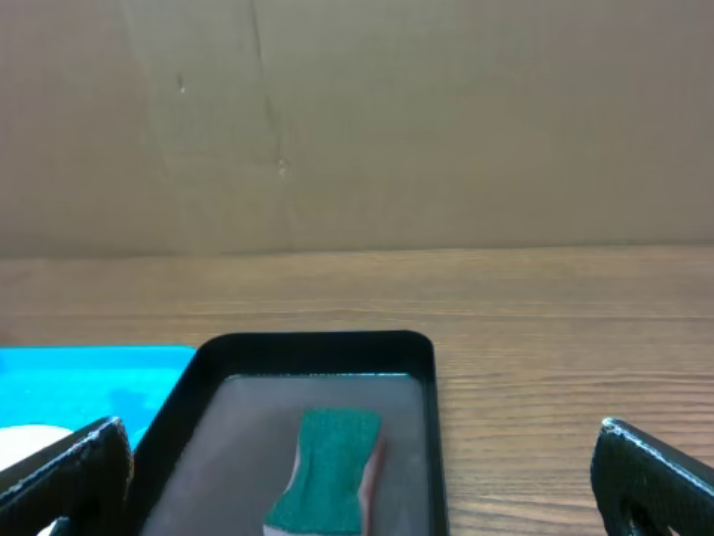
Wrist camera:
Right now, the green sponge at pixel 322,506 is 19.5 cm from the gripper tips.
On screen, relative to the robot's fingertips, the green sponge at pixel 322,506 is lower.
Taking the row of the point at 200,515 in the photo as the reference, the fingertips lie above it.
